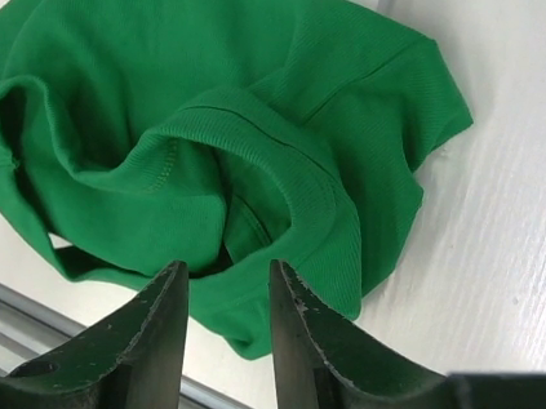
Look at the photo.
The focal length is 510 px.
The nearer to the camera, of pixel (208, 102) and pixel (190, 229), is pixel (208, 102).
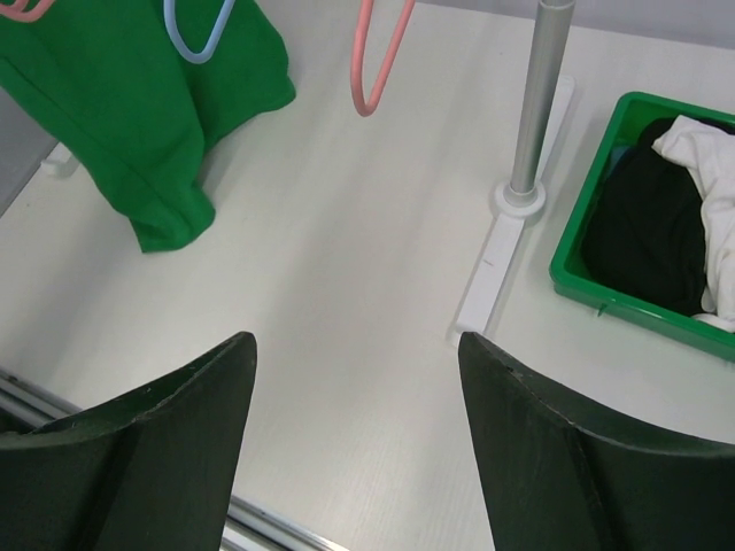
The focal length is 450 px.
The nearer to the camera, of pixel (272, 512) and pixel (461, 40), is pixel (272, 512).
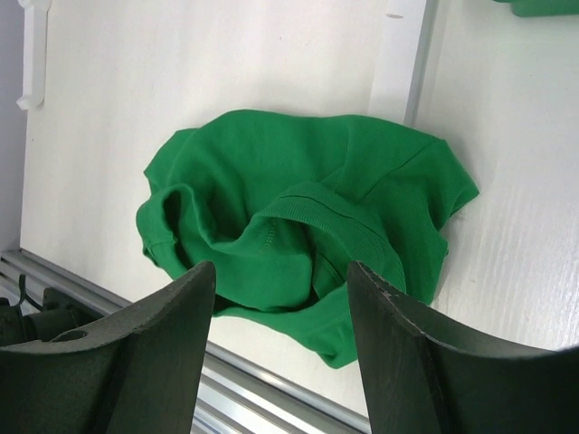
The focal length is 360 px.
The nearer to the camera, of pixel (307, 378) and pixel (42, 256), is pixel (307, 378).
